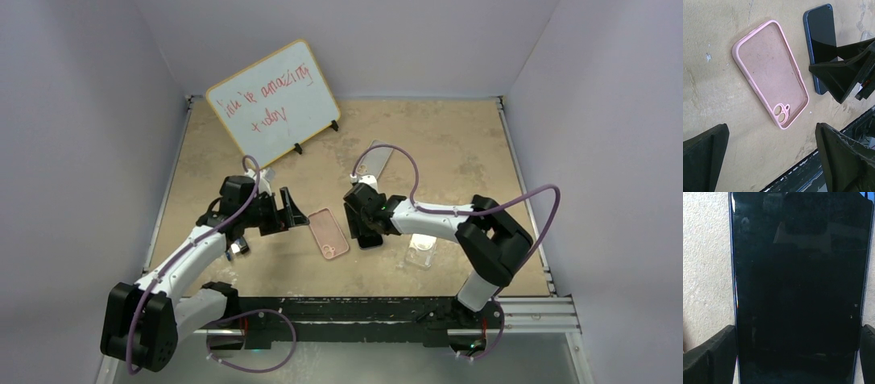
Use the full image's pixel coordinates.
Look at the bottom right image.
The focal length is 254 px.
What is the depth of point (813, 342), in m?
0.149
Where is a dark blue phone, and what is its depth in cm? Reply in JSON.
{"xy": [800, 288], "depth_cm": 13.8}
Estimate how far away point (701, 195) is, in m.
0.126
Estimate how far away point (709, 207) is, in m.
0.128
